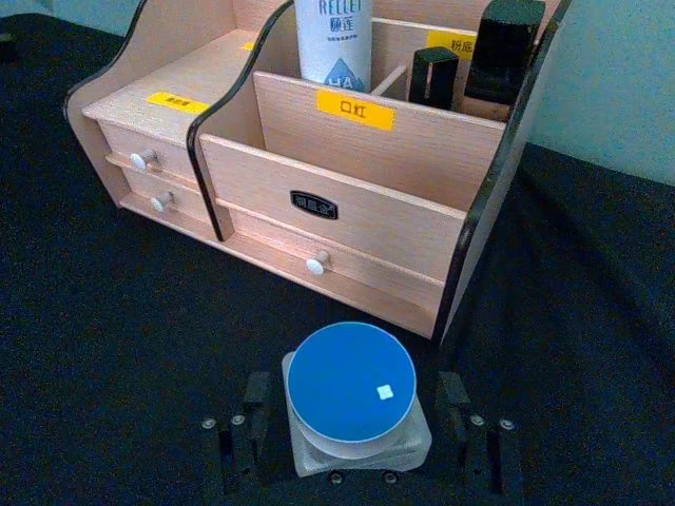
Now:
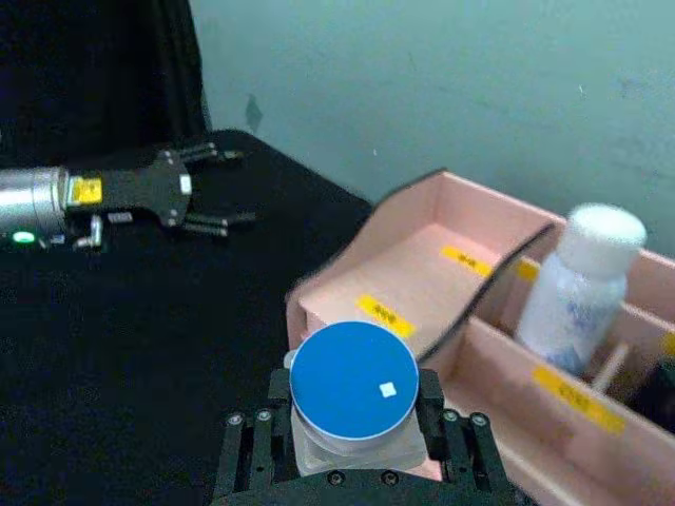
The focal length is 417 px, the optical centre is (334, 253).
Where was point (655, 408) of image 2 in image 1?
[422, 98]
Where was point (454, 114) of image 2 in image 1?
out of view
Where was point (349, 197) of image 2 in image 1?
hidden
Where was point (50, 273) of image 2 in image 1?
out of view
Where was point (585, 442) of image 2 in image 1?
[376, 154]
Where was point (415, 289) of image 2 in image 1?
[212, 78]
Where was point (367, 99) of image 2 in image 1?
out of view
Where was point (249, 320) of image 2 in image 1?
[64, 178]
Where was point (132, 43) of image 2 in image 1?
out of view
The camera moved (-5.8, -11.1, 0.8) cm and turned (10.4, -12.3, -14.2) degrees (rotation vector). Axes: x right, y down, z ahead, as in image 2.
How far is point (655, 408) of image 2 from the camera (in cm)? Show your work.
In image 1: (422, 98)
Lens distortion: small
Corrected for the turn = (422, 98) rotated by (-10.4, 12.3, 14.2) degrees = (543, 208)
Disparity in y = 208 - 408 = -200 px
Pixels from centre = 208 - 253 = -45 px
Depth = (focal length × move down - pixels from centre × move ahead) / disparity = (417 × (-11.1) - (-45) × 0.8) / (-200) = (-4628.7 - (-36)) / (-200) = -4592.7 / (-200) = 23.0 cm
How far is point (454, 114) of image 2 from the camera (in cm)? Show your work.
In image 1: out of view, so can't triangulate
Depth by eye ≈ 44.8 cm
